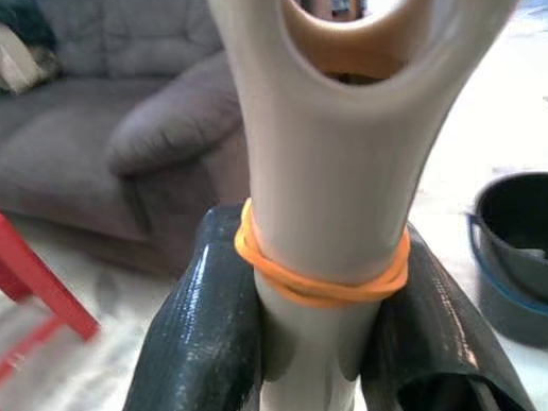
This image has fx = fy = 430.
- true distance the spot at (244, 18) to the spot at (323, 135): 0.02 meters.
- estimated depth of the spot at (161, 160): 0.85 meters.
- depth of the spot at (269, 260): 0.06 meters.
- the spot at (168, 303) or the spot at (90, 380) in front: The spot at (168, 303).
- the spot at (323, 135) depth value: 0.07 meters.
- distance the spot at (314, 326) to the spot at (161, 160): 0.82 meters.
